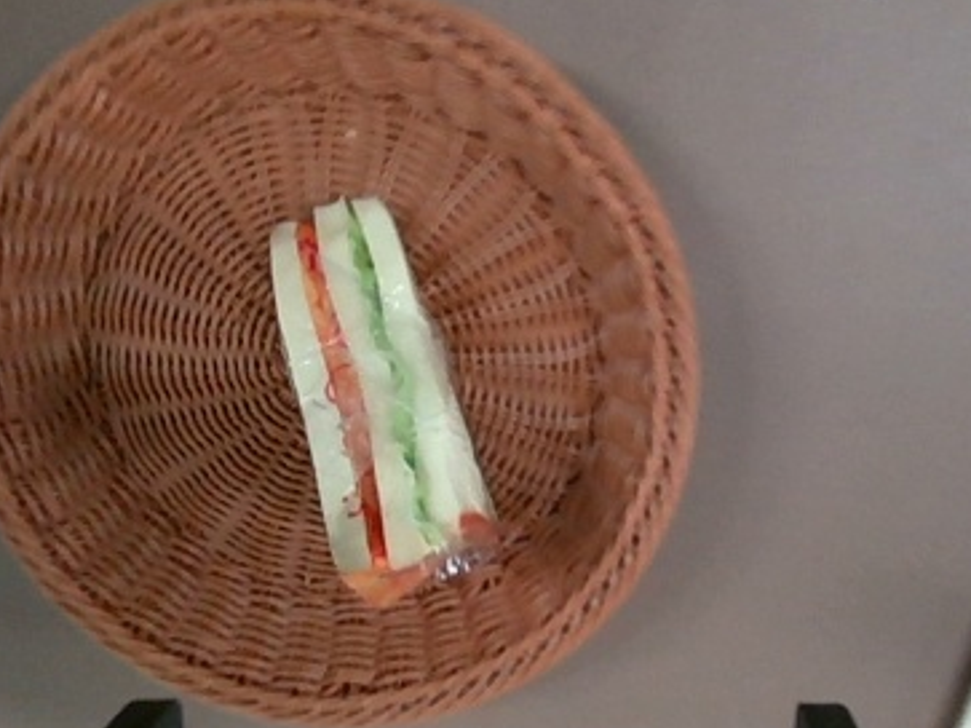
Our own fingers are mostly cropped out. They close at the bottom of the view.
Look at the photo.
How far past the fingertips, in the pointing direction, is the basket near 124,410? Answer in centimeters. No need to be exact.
I'd say 29 cm.
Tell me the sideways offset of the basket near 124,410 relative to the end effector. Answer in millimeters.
Best guess: 182 mm left.
